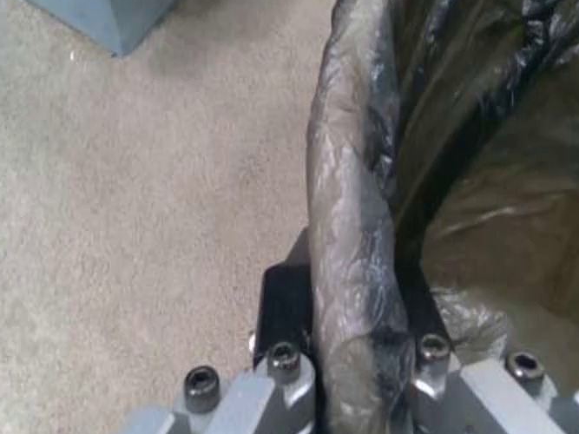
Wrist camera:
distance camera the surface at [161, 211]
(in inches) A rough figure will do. About 15 inches
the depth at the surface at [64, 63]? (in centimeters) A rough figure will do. About 44 centimeters
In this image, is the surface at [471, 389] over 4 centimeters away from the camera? Yes
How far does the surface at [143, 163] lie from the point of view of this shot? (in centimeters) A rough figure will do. About 40 centimeters
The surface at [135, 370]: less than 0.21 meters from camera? No
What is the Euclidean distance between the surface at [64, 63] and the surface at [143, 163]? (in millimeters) About 131 millimeters
